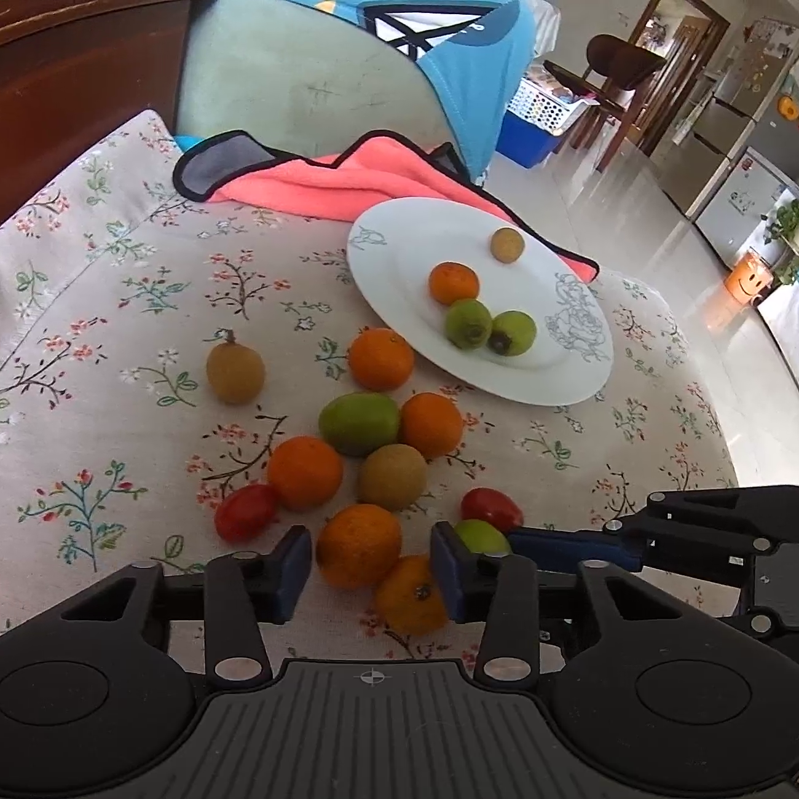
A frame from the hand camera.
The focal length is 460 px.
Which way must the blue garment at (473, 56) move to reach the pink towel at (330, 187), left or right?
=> left
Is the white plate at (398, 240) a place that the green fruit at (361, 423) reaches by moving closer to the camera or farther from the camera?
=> farther
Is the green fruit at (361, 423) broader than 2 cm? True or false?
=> true
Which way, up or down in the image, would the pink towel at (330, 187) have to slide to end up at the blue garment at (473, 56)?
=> up
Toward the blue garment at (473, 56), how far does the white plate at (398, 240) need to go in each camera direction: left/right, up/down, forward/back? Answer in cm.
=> 6.9 cm right, then 18.8 cm up, then 1.1 cm back
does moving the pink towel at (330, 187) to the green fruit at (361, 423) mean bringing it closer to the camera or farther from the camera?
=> closer
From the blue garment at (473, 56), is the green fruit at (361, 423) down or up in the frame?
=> down
